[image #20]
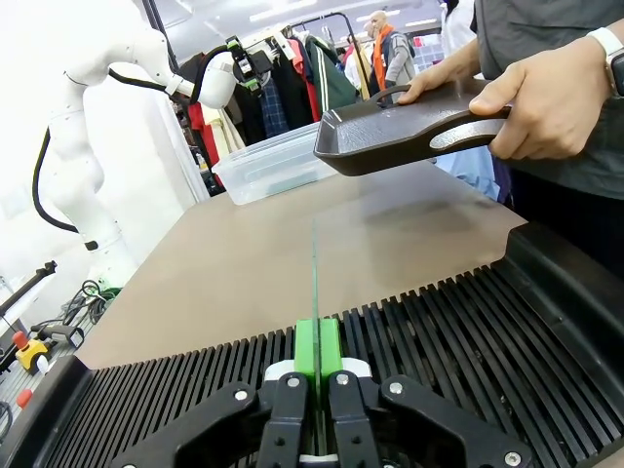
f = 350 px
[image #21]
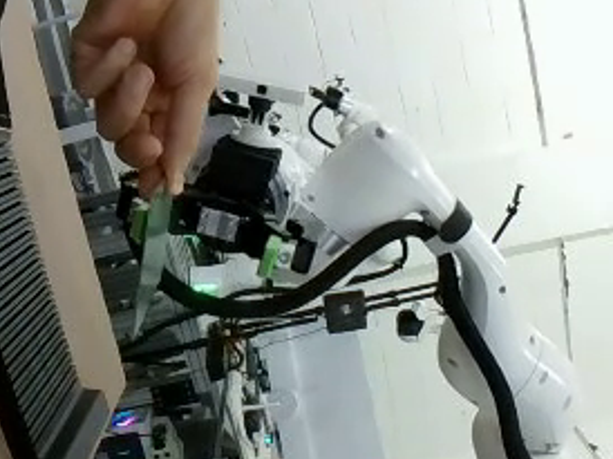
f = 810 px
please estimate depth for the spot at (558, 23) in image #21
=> 408.8 cm
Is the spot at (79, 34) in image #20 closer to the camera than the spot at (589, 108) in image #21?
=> yep
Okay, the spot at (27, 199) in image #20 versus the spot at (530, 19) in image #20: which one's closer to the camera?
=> the spot at (530, 19) in image #20
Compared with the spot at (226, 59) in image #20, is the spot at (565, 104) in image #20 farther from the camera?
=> nope
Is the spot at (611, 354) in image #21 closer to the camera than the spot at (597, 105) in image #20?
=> nope
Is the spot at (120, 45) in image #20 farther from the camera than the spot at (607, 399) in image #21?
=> nope
